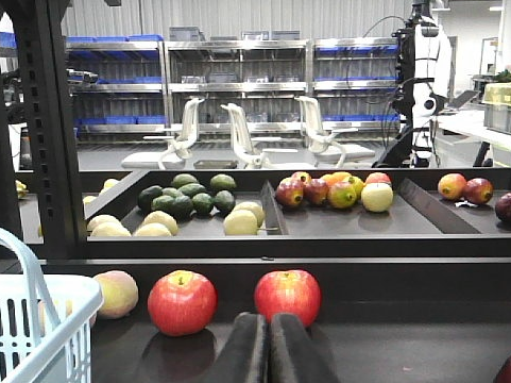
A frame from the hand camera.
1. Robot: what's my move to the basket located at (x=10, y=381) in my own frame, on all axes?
18.6 cm left, 17.9 cm down and 22.5 cm forward
